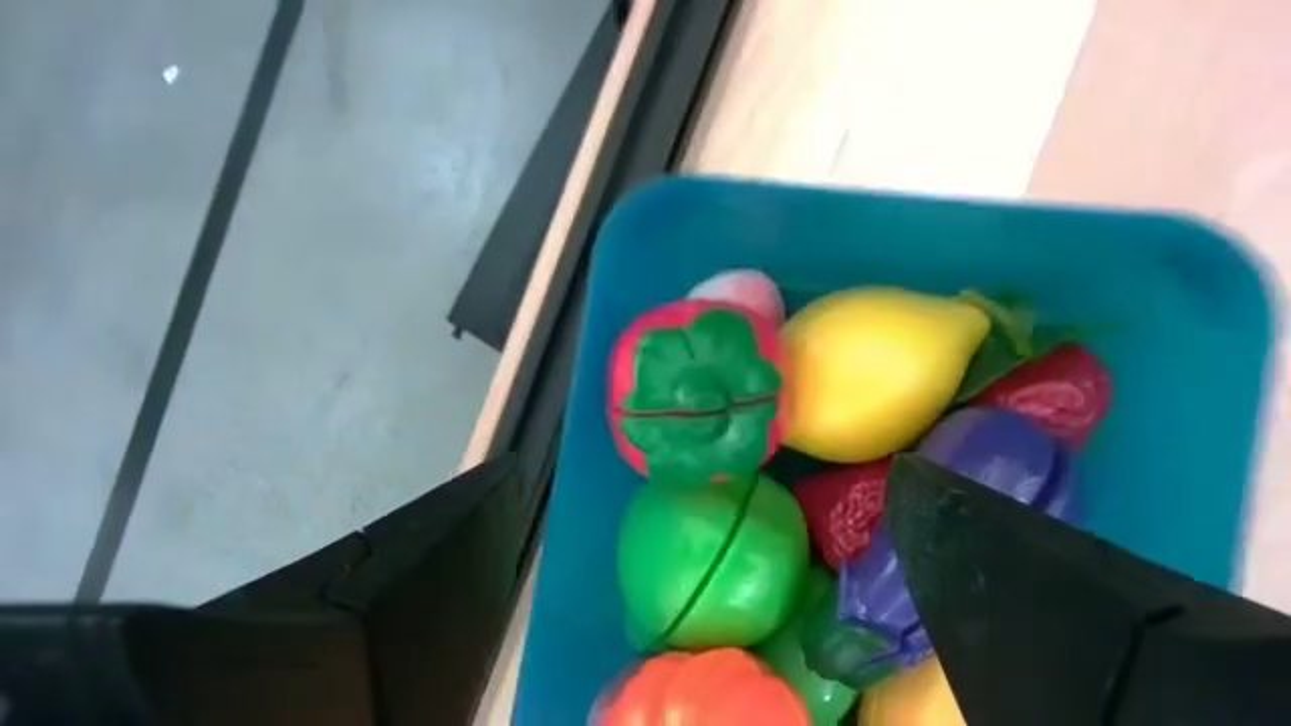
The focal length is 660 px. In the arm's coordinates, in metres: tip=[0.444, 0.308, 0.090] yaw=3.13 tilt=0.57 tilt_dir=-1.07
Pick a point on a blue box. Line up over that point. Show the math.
Blue box: pixel (1140, 275)
Going straight down, the gripper lands at: (748, 478)
Gap right in the image ~ 0.078 m
Gap up in the image ~ 0.040 m
Image right, in the arm's axes = (cos(yaw), sin(yaw)) = (cos(3.13), sin(3.13)) = (-1.000, 0.012)
Image up, in the arm's axes = (-sin(yaw), cos(yaw)) = (-0.012, -1.000)
Move = gap right * image right + gap up * image up = 0.078 * (-1.000, 0.012) + 0.040 * (-0.012, -1.000) = (-0.078, -0.039) m
Target = tip + move = (0.444, 0.308) + (-0.078, -0.039) = (0.366, 0.269) m
Distance to move = sqrt((-0.078)**2 + (-0.039)**2) = 0.087 m
Lined up before moving (within 0.02 m)? 0.087 >= 0.02, so no
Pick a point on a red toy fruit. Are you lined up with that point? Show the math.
Red toy fruit: pixel (696, 359)
Going straight down, the gripper lands at: (748, 478)
Gap right in the image ~ -0.008 m
Gap up in the image ~ 0.025 m
Image right, in the arm's axes = (cos(yaw), sin(yaw)) = (cos(3.13), sin(3.13)) = (-1.000, 0.012)
Image up, in the arm's axes = (-sin(yaw), cos(yaw)) = (-0.012, -1.000)
Move = gap right * image right + gap up * image up = -0.008 * (-1.000, 0.012) + 0.025 * (-0.012, -1.000) = (0.008, -0.025) m
Target = tip + move = (0.444, 0.308) + (0.008, -0.025) = (0.452, 0.283) m
Distance to move = sqrt(0.008**2 + (-0.025)**2) = 0.026 m
Lined up (within 0.02 m)? 0.026 >= 0.02, so no
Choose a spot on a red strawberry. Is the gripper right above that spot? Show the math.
Red strawberry: pixel (1055, 390)
Going straight down, the gripper lands at: (748, 478)
Gap right in the image ~ 0.066 m
Gap up in the image ~ 0.019 m
Image right, in the arm's axes = (cos(yaw), sin(yaw)) = (cos(3.13), sin(3.13)) = (-1.000, 0.012)
Image up, in the arm's axes = (-sin(yaw), cos(yaw)) = (-0.012, -1.000)
Move = gap right * image right + gap up * image up = 0.066 * (-1.000, 0.012) + 0.019 * (-0.012, -1.000) = (-0.066, -0.018) m
Target = tip + move = (0.444, 0.308) + (-0.066, -0.018) = (0.378, 0.290) m
Distance to move = sqrt((-0.066)**2 + (-0.018)**2) = 0.068 m
Lined up (within 0.02 m)? 0.068 >= 0.02, so no
